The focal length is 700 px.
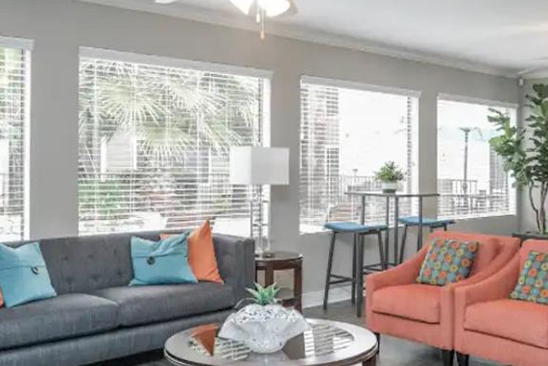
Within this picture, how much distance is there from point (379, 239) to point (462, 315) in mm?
2665

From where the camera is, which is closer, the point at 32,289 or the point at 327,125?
the point at 32,289

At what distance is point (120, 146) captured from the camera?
5534 millimetres

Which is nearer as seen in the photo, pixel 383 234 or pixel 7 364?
pixel 7 364

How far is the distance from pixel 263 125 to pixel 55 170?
6.53ft

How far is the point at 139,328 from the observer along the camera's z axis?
4.58 metres

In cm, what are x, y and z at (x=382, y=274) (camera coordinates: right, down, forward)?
(76, 64, 487)

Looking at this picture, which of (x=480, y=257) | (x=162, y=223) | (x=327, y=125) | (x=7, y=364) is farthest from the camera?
(x=327, y=125)

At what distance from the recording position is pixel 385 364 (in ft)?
15.5

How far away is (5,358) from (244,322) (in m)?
1.58

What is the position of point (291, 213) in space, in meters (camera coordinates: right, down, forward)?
(0.17, 0.28, 6.55)

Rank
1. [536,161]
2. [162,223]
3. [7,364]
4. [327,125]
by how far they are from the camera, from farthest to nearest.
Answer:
[536,161] > [327,125] > [162,223] > [7,364]

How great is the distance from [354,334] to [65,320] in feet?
5.84

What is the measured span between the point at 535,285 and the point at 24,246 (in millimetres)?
3255

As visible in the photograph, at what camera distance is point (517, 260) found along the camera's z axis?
4.60 metres

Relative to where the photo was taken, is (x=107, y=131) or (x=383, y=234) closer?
(x=107, y=131)

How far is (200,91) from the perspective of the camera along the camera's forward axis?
19.6ft

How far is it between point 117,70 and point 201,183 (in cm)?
117

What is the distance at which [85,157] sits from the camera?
5.37 metres

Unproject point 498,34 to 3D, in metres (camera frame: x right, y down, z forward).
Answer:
(2.19, -1.45, 6.60)

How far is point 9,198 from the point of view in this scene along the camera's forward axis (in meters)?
5.04

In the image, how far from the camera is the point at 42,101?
508 centimetres

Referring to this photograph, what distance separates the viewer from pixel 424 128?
7.83 metres
